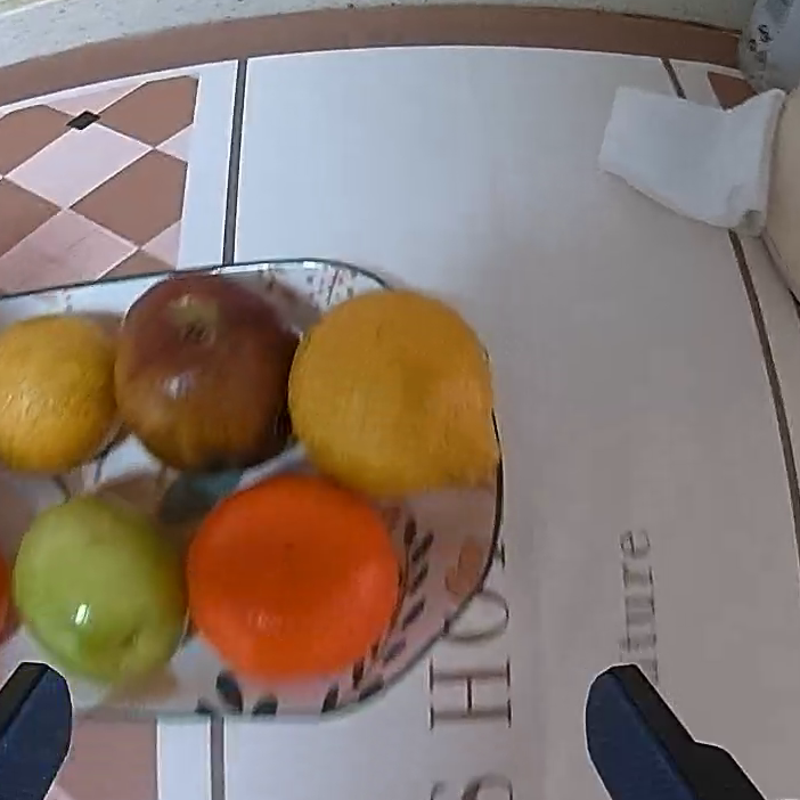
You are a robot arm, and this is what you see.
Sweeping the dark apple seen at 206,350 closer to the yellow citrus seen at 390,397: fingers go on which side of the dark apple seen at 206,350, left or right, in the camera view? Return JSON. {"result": "left"}
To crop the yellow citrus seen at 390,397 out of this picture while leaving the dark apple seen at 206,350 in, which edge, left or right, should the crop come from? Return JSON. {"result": "right"}
